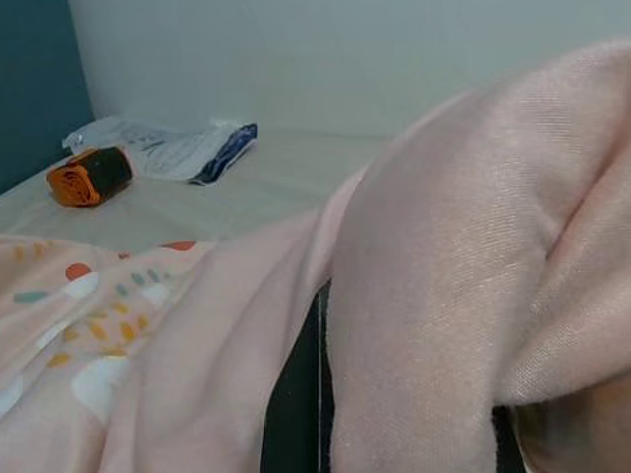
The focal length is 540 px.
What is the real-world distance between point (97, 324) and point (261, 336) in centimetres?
7.8

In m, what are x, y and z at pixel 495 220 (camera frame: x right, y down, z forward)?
(0.022, -0.002, 0.065)

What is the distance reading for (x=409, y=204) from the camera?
7.1 centimetres

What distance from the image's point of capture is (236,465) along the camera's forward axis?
9.2cm

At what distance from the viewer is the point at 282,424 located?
0.070 metres

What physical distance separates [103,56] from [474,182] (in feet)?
3.323

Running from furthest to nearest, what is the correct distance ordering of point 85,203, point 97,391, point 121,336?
point 85,203
point 121,336
point 97,391

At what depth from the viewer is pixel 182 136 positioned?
3.052 feet

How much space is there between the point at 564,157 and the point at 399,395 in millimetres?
37

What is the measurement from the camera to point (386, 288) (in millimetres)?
68

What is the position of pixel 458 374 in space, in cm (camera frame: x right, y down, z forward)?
(1.6, 1.5, 6.0)

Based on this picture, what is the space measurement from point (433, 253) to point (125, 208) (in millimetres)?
738

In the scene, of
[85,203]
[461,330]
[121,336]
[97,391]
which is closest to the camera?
[461,330]

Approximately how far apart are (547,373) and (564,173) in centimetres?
2.5

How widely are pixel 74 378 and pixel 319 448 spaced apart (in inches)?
3.56

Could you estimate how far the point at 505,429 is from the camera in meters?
0.065

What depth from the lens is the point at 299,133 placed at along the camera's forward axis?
92.1cm

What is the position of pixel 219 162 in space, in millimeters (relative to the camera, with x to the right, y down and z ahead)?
(-146, -113, 829)

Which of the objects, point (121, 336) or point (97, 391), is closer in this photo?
point (97, 391)

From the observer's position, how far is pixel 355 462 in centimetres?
6.3

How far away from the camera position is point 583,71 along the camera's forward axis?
71mm

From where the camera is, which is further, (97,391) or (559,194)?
(97,391)

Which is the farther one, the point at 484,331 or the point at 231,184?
the point at 231,184
